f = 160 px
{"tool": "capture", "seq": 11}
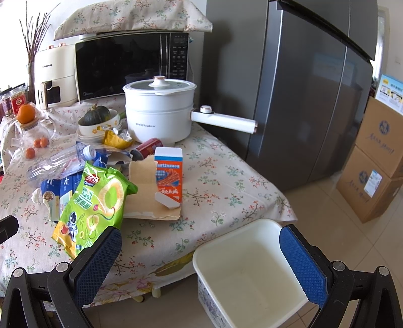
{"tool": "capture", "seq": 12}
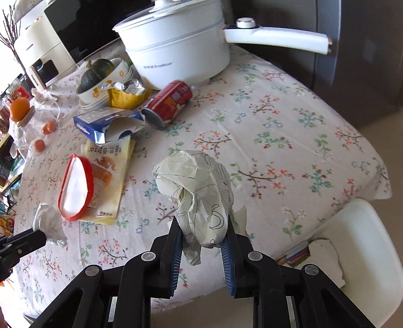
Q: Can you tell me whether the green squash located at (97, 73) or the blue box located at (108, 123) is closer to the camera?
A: The blue box.
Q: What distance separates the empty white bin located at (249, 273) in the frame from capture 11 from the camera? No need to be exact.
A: ~0.47 m.
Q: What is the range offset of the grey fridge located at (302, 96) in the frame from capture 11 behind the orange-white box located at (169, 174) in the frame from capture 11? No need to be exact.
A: ~0.16 m.
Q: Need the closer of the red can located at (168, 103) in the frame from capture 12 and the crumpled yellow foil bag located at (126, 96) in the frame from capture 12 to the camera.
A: The red can.
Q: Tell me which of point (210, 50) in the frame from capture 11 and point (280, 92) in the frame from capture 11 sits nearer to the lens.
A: Point (280, 92) in the frame from capture 11.
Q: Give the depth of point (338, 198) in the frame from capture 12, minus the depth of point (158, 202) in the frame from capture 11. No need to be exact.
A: -0.18 m.
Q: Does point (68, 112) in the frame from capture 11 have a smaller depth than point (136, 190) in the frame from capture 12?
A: No.
